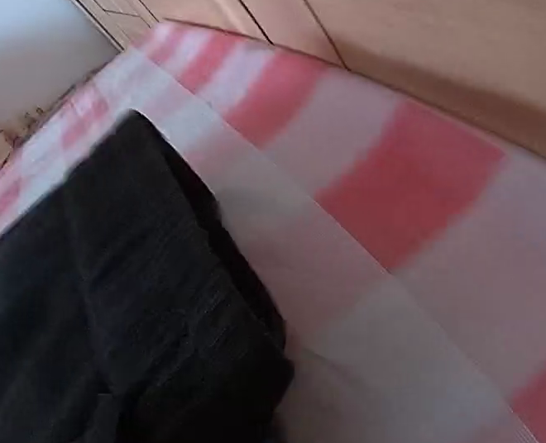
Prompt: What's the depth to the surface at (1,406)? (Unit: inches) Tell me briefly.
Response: Roughly 7 in from the viewpoint.

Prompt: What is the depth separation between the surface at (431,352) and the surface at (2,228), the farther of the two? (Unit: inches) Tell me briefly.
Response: 11 in.

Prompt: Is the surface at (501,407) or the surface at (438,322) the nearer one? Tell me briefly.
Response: Going with the surface at (501,407).

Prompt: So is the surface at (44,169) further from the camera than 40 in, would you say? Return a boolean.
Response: false

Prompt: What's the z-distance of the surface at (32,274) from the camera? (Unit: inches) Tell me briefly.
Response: I'd estimate 8 in.

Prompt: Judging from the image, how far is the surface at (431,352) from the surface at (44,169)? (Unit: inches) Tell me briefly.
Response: Around 16 in.

